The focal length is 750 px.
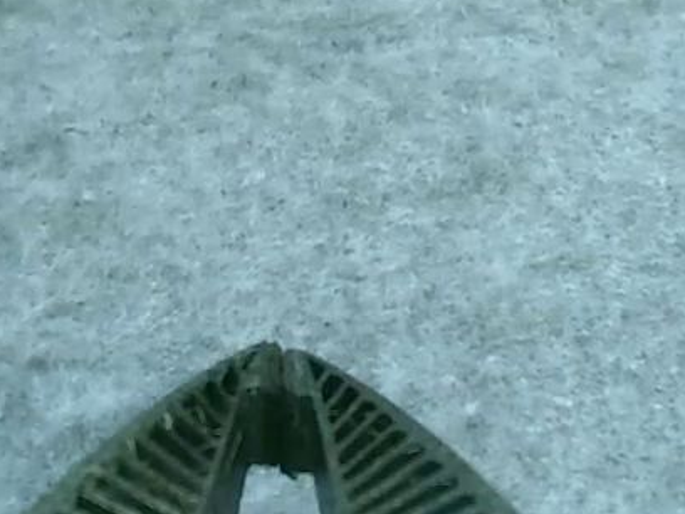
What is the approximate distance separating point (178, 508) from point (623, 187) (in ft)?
0.419

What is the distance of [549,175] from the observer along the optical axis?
0.576ft

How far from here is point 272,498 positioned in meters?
0.151

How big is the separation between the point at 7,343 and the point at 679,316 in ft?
0.466

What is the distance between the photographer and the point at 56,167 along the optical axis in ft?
0.551

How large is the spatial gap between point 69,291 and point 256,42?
73 millimetres

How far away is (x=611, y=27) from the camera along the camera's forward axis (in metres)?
0.190

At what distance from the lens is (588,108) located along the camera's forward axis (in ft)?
0.597

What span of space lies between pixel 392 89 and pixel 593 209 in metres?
0.054

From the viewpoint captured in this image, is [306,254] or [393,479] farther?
[306,254]

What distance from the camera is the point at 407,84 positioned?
0.594 feet

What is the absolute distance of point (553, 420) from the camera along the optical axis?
0.520 ft

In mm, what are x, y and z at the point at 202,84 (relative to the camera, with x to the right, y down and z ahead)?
(-33, -41, 177)

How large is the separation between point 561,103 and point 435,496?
0.118 meters

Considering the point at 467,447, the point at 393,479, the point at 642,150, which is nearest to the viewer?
the point at 393,479

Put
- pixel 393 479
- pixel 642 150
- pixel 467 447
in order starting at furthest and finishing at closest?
pixel 642 150 > pixel 467 447 > pixel 393 479

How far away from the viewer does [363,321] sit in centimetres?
16.2

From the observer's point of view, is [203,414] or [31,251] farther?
[31,251]

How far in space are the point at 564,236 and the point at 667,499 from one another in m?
0.057

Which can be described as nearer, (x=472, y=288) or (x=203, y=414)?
(x=203, y=414)

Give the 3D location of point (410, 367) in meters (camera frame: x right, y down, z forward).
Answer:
(0.014, 0.023, 0.160)

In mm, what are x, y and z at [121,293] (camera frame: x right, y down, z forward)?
(-47, 8, 160)

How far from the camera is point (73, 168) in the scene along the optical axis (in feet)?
0.552
